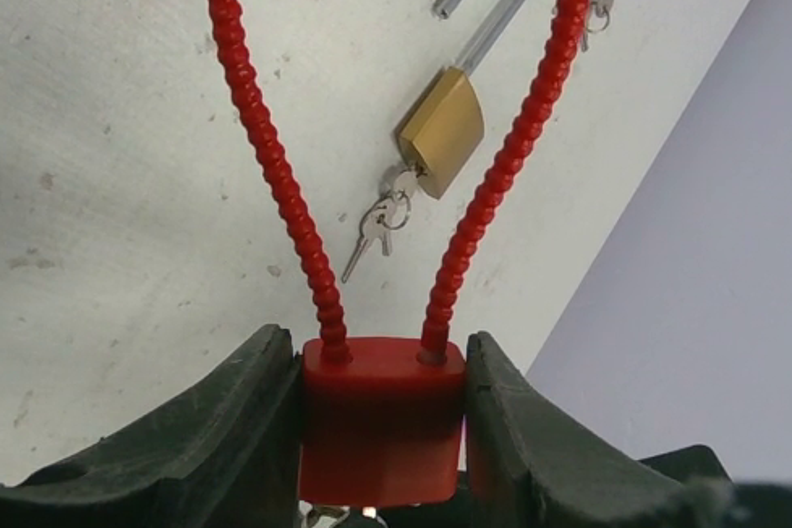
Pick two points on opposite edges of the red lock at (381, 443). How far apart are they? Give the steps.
Real span ≈ 3.4 cm
Opposite edges: (380, 505), (384, 337)
Span in pixels = √((384 - 380)² + (505 - 337)²) = 168 px
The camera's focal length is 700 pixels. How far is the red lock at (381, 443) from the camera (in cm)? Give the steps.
Distance from the camera = focal length × real span / span in pixels = 700 × 3.4 / 168 = 14.2 cm
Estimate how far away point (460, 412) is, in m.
0.139
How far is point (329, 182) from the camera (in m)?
0.315
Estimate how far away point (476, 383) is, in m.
0.110
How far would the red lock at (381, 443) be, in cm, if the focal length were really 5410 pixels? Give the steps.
Distance from the camera = focal length × real span / span in pixels = 5410 × 3.4 / 168 = 109.5 cm
